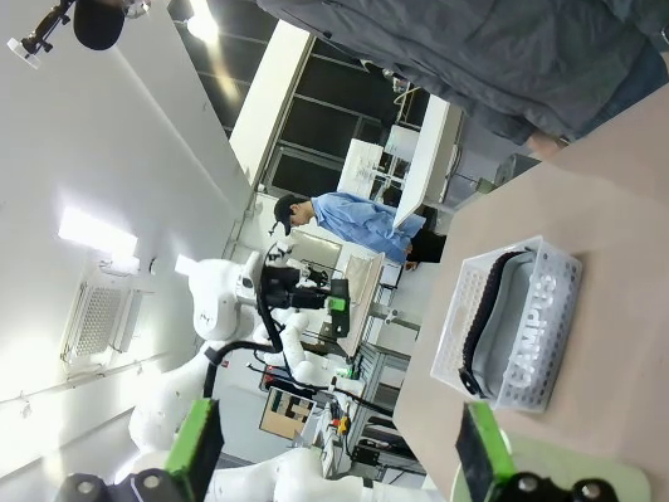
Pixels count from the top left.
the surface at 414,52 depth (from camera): 605 millimeters.
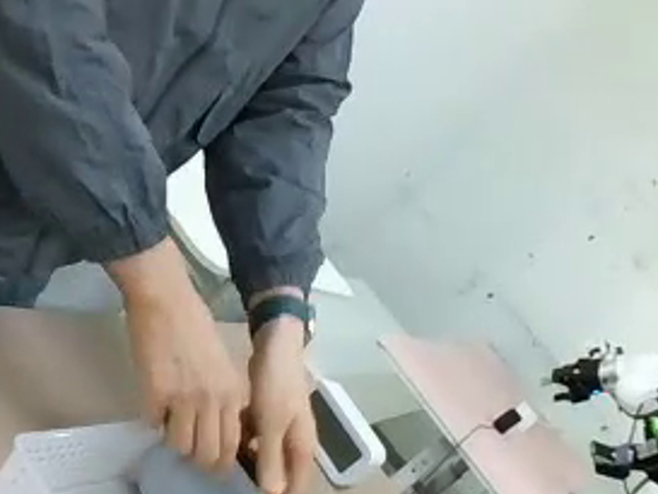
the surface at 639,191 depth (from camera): 3994 millimeters.
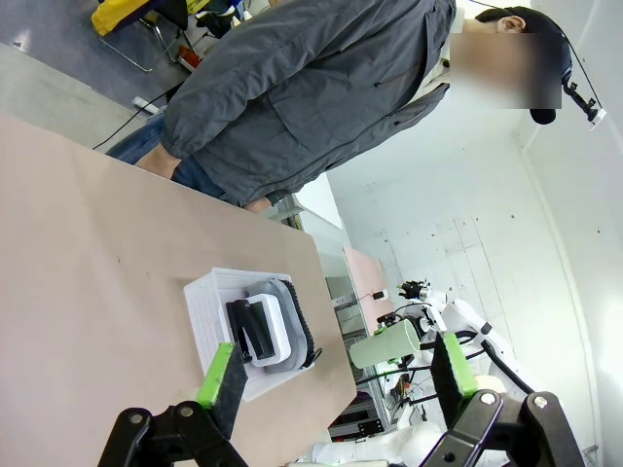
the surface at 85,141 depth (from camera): 1554 millimeters.
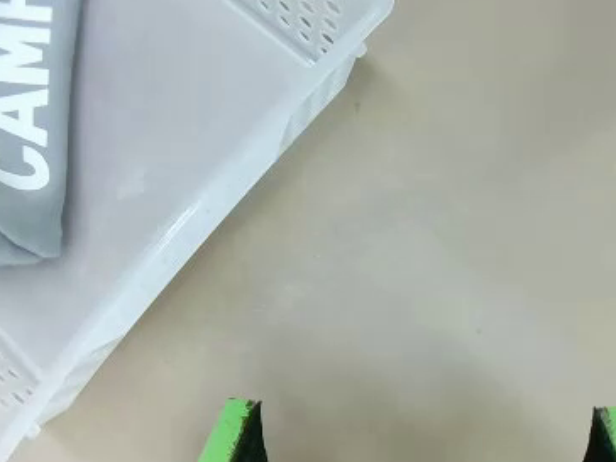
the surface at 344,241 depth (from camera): 247 millimeters.
